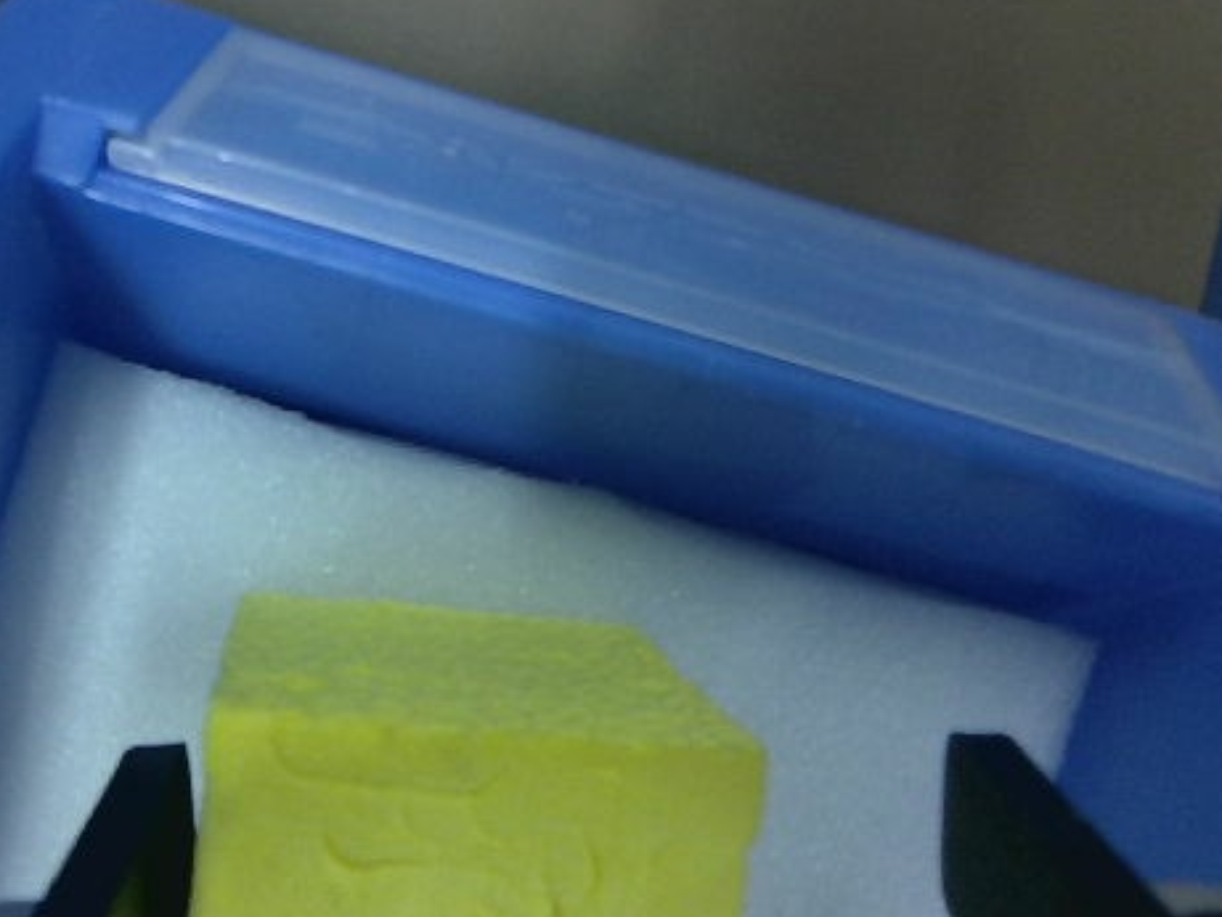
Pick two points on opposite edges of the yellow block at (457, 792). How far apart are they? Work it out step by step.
True span ≈ 5.7 cm
Edges: (205, 775), (761, 813)
Apparent span = √((761 − 205)² + (813 − 775)²) = 557 px
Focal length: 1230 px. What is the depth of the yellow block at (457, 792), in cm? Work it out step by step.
Distance from the camera = focal length × true span ÷ apparent span = 1230 × 5.7 ÷ 557 = 12.6 cm
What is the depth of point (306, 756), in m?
0.123
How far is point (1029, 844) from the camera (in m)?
0.118
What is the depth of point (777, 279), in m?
0.164
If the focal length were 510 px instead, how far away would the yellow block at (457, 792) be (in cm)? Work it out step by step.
Distance from the camera = focal length × true span ÷ apparent span = 510 × 5.7 ÷ 557 = 5.2 cm
